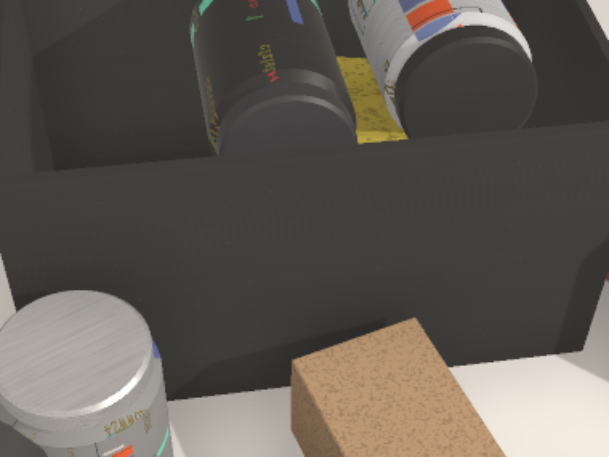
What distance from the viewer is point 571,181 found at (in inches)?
20.91

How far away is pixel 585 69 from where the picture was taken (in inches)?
22.62

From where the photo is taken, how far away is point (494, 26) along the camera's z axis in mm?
534

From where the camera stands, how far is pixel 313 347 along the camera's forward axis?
1.947 feet

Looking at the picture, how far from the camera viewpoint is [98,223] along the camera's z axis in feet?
1.65

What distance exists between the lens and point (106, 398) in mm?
474

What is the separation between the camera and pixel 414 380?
1.782 ft

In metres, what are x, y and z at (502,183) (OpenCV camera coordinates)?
(0.093, -0.021, 0.525)

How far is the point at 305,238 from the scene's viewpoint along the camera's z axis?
1.743ft

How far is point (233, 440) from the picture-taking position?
23.30 inches
